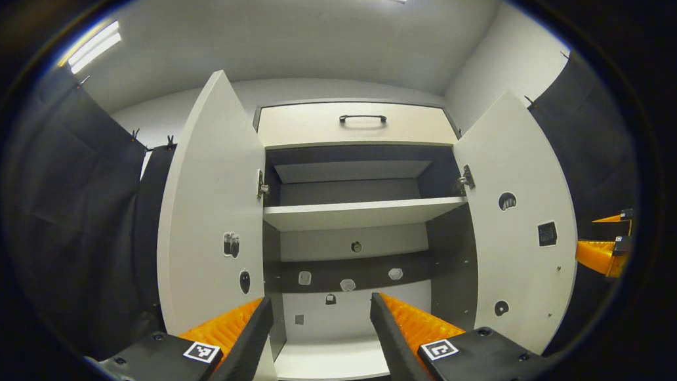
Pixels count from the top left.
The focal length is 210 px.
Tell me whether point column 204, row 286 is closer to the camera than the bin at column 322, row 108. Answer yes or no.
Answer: I can't see the bin here.
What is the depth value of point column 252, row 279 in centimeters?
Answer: 32.3 cm
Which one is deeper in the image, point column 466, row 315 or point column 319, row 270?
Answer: Point column 319, row 270
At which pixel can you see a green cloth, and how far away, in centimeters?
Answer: I'd need a view that shows the green cloth, and this one doesn't.
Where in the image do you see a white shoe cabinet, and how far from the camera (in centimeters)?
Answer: column 358, row 213, 49.6 cm
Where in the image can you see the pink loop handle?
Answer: This photo doesn't show any pink loop handle.
